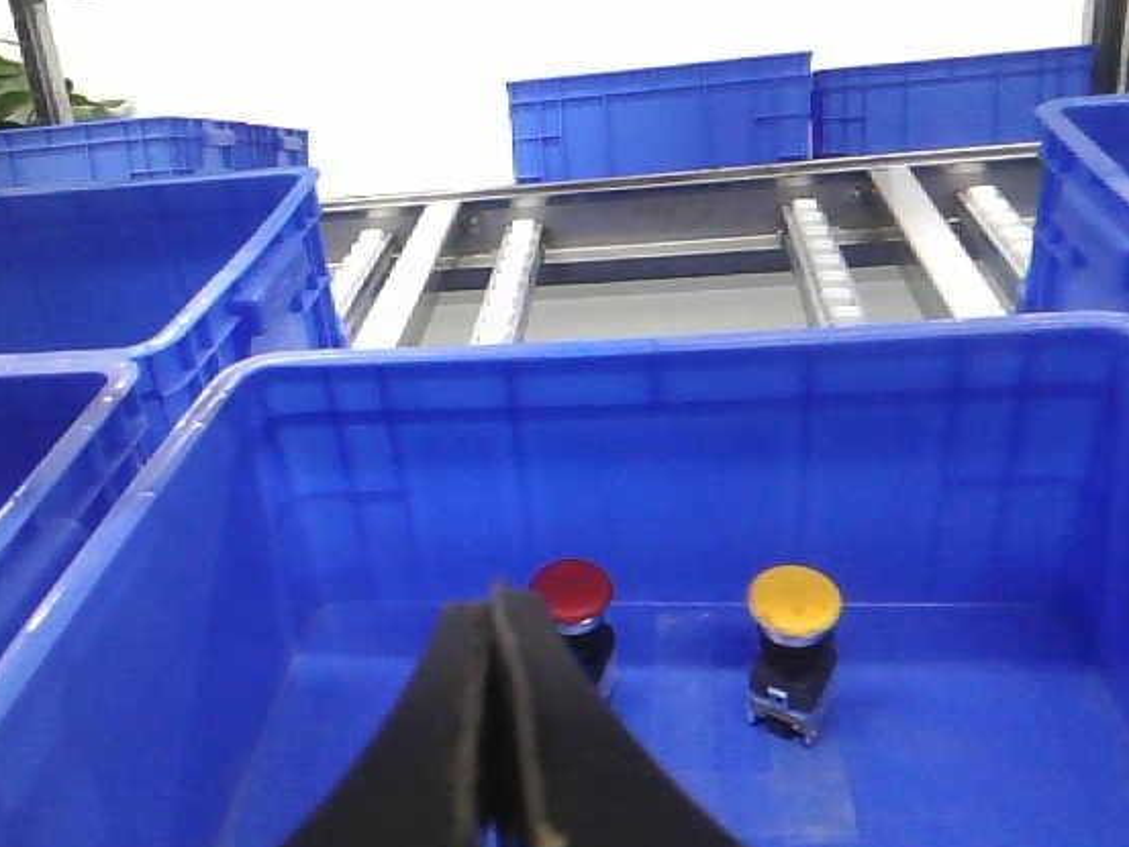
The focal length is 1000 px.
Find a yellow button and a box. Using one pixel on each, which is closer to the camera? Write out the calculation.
Yellow button: at (795, 603), depth: about 43.6 cm
Box: at (731, 113), depth: about 143.7 cm
Compare the depths: 43.6 < 143.7
Closer: yellow button
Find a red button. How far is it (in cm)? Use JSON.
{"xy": [576, 588], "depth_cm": 46.1}
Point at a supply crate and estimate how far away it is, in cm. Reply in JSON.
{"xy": [133, 150], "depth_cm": 159.2}
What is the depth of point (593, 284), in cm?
114.5
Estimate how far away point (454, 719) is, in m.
0.086
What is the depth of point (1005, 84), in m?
1.652
